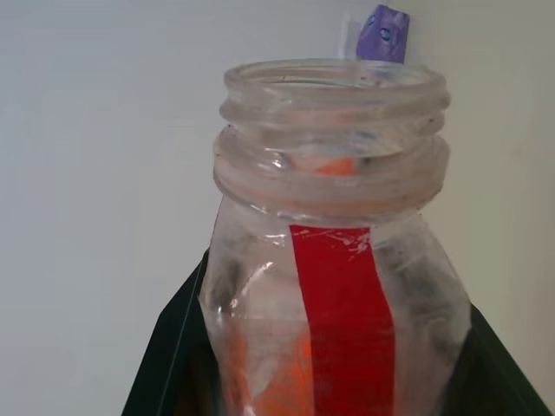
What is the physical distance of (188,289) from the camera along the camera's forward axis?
0.074 m

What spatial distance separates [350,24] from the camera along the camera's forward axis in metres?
0.604

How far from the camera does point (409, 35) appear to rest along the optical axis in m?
0.565
